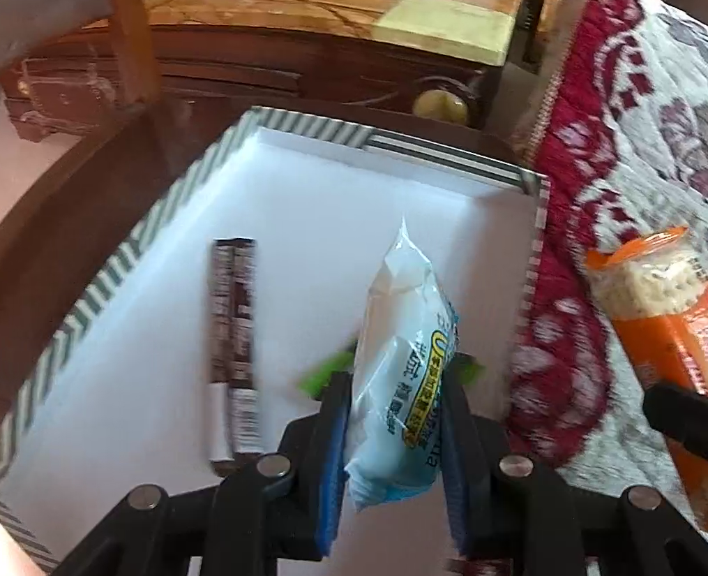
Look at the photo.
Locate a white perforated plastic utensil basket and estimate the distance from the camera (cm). No white perforated plastic utensil basket in view, so I can't say.
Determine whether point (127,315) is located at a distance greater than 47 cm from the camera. Nope
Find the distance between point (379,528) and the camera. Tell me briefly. Somewhere near 17.4 cm.
